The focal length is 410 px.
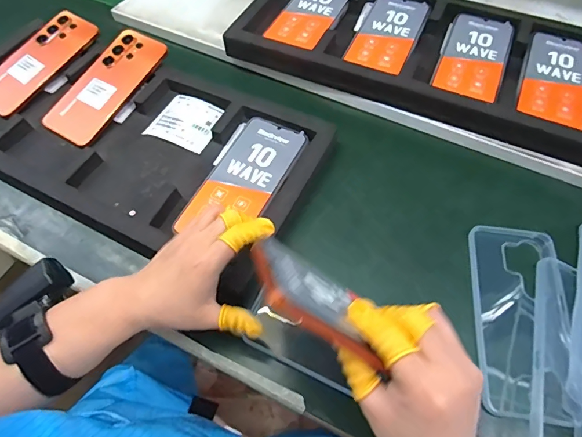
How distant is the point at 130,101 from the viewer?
50.8cm

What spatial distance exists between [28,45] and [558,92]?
27.10 inches

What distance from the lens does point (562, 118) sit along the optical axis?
0.447m

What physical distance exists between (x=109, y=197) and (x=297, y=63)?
11.07 inches

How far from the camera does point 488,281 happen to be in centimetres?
40.7

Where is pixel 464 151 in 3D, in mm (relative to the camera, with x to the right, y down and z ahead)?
(203, -79, 467)

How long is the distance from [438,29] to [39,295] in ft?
1.851

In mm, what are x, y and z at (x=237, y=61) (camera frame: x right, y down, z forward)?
(-73, -219, 551)

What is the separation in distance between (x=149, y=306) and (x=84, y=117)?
0.970 feet

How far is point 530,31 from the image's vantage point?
0.518 m

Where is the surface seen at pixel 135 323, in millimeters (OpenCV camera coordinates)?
(-122, 82, 329)

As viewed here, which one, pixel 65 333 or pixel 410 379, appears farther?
pixel 65 333

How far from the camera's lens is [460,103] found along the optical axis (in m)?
0.457

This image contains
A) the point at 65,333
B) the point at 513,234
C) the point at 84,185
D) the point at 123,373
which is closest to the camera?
the point at 65,333

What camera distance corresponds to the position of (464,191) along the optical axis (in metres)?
0.443

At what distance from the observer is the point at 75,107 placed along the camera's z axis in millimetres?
506

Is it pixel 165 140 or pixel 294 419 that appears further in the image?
pixel 294 419

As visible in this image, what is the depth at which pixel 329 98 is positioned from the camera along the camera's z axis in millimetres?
520

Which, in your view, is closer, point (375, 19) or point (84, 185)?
point (84, 185)

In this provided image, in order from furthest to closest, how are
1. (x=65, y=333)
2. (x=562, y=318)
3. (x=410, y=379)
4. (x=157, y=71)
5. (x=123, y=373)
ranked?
(x=123, y=373) > (x=157, y=71) > (x=562, y=318) > (x=65, y=333) > (x=410, y=379)

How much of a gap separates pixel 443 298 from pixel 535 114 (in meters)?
0.241

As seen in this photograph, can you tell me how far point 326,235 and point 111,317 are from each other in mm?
219

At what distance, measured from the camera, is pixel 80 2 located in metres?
0.671
